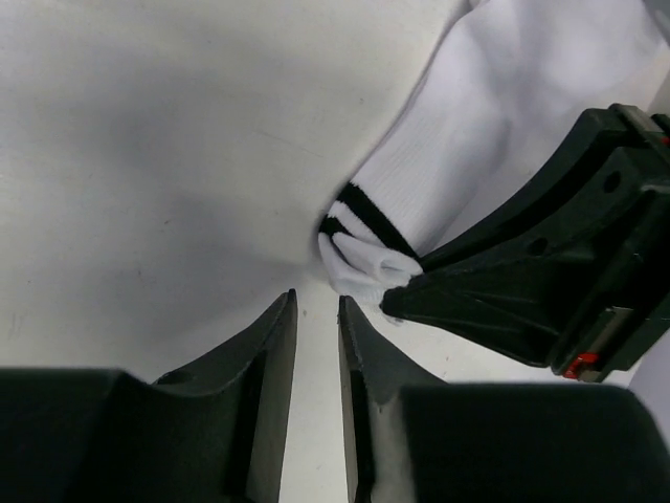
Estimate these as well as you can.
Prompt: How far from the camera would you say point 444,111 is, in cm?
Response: It's roughly 19.7 cm from the lens.

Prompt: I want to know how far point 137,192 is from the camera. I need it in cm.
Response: Maybe 13.5 cm.

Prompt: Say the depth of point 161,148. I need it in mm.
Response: About 134 mm.

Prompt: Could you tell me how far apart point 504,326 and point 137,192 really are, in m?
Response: Around 0.163 m, point to point.

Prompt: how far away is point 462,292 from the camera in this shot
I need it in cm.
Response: It's roughly 18.2 cm from the lens.

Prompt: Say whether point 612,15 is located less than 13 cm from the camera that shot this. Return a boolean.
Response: false

